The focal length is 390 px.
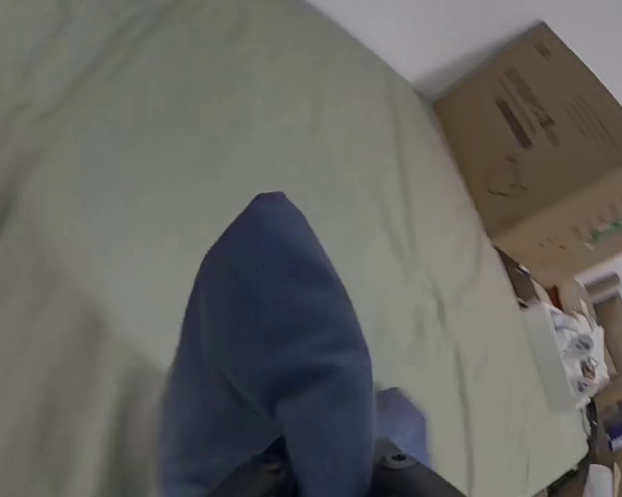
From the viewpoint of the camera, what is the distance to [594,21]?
0.943 m

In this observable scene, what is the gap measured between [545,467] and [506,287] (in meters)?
0.440

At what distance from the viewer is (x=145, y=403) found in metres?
0.241

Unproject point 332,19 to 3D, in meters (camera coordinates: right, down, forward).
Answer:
(0.053, -0.653, 0.989)

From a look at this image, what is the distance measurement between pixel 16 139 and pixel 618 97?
1862mm

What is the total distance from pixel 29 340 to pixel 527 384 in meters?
0.833

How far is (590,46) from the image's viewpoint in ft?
3.381

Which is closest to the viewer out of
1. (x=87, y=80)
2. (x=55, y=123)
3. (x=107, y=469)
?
(x=107, y=469)

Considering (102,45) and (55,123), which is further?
(102,45)

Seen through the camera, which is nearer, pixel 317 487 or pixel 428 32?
pixel 317 487

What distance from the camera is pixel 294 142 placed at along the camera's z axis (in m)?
0.522

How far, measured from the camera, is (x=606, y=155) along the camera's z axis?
748 mm

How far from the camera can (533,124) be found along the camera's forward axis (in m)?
0.939

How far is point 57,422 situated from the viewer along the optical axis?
0.194m

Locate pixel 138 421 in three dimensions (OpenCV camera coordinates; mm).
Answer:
(-119, 115, 230)

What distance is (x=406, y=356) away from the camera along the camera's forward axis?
46.0 centimetres

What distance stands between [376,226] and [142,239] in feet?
1.144

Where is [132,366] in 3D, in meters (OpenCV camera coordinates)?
(-0.127, 0.081, 0.248)

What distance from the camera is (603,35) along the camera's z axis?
98.3 centimetres

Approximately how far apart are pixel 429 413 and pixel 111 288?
38.2cm

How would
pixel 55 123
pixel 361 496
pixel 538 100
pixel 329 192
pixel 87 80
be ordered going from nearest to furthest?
1. pixel 361 496
2. pixel 55 123
3. pixel 87 80
4. pixel 329 192
5. pixel 538 100

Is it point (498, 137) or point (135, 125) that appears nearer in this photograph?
point (135, 125)

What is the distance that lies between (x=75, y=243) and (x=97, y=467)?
160mm
